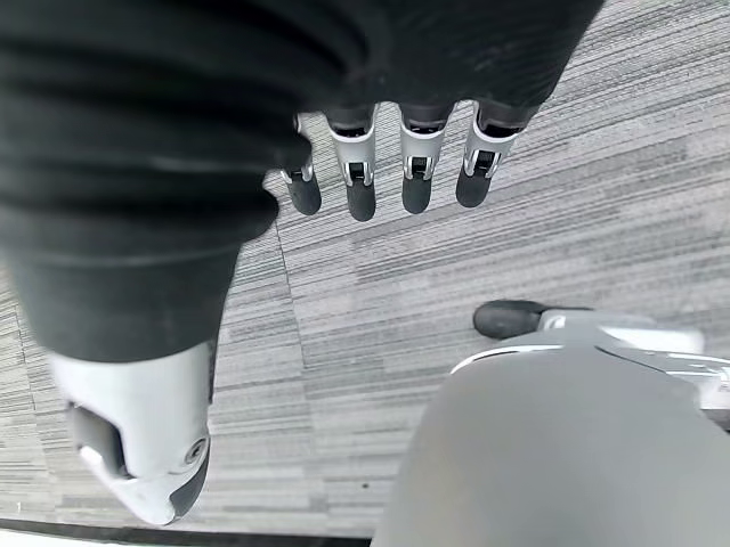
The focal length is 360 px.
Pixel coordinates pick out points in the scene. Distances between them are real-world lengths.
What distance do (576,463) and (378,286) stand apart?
54.3 cm

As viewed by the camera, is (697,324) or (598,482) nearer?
(598,482)

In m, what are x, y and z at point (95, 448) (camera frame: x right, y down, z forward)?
(-0.055, 0.034, 0.078)

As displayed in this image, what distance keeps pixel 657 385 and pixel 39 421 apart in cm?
130.8

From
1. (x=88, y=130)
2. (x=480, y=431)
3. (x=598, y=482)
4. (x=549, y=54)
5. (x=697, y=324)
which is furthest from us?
(x=697, y=324)

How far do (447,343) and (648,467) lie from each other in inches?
20.17

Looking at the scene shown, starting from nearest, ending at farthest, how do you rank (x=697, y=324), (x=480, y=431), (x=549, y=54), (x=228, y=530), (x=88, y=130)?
1. (x=88, y=130)
2. (x=549, y=54)
3. (x=480, y=431)
4. (x=697, y=324)
5. (x=228, y=530)

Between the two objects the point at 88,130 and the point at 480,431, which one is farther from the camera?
the point at 480,431

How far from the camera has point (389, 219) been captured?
2.076 feet

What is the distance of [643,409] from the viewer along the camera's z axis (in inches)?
4.90

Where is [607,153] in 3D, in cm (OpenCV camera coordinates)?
(37.4, -20.0, 52.1)

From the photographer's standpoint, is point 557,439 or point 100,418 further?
point 557,439

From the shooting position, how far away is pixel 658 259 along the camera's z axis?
504mm

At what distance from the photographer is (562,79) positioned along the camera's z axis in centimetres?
54.2

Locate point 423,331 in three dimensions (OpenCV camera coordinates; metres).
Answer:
(0.129, 0.068, 0.617)

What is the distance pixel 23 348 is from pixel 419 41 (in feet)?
4.30

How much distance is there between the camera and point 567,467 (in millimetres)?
102

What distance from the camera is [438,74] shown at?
70 mm

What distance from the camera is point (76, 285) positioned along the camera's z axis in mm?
57

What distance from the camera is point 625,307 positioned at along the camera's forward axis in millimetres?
520

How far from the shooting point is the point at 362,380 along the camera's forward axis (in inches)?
25.93

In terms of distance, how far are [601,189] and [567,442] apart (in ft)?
1.80

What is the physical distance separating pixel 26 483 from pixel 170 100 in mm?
1420
